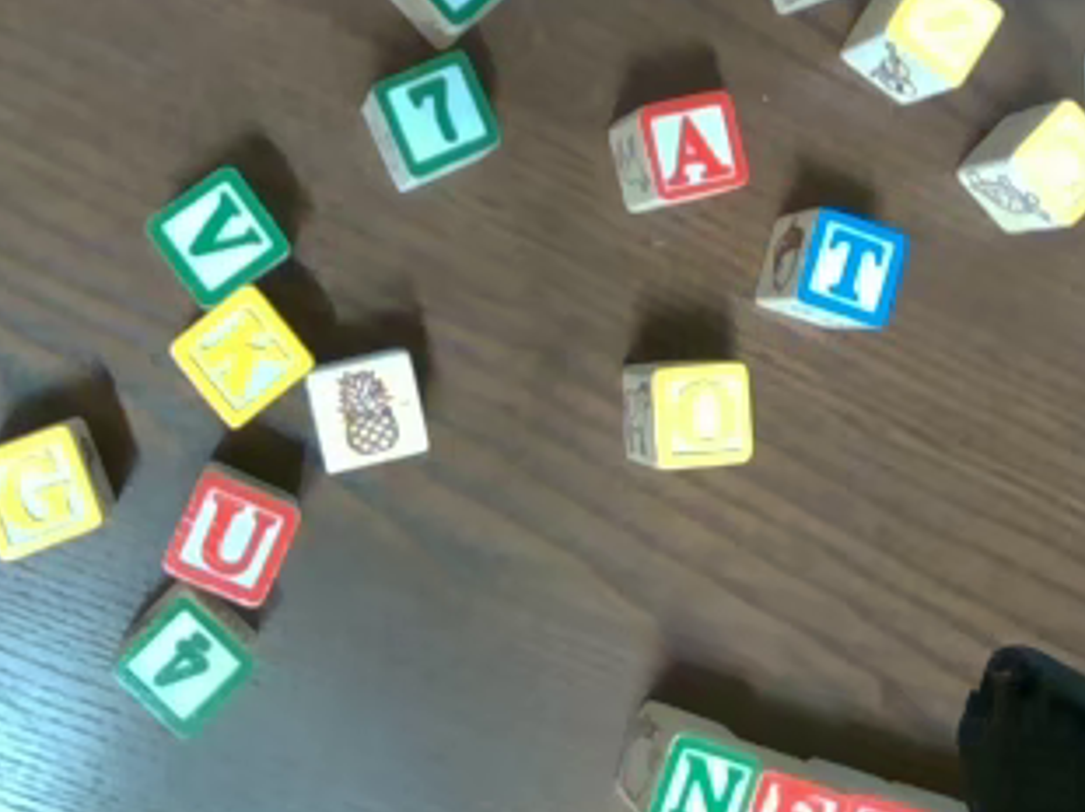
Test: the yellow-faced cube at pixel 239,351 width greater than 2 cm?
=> yep
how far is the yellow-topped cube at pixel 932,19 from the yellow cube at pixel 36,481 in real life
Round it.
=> roughly 30 cm
